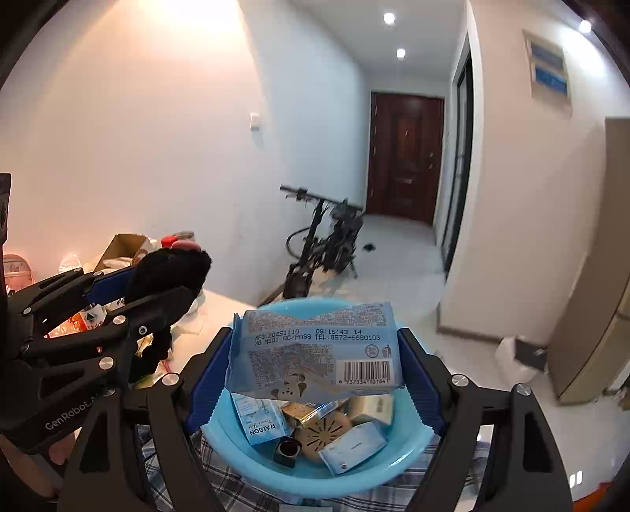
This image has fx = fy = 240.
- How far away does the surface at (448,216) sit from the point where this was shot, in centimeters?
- 264.1 centimeters
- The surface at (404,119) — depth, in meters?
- 3.078 meters
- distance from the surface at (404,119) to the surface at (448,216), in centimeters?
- 175.0 centimeters
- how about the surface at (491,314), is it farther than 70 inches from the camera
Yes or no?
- no
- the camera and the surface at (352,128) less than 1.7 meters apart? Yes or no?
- no
